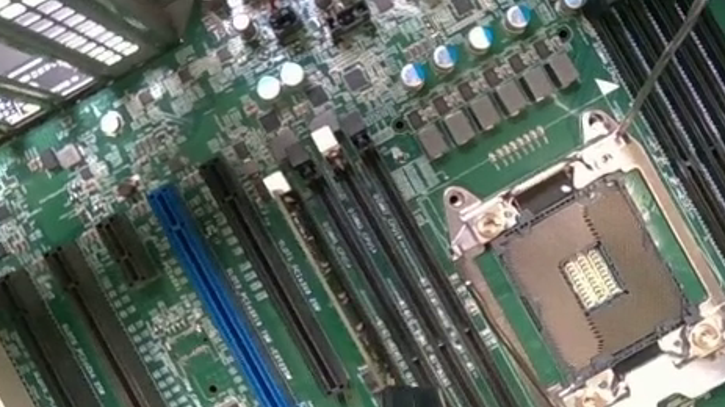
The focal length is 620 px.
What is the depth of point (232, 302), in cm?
21.4
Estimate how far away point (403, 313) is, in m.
0.216
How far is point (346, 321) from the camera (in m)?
0.214
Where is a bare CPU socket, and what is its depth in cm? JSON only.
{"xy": [600, 276], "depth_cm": 21.6}
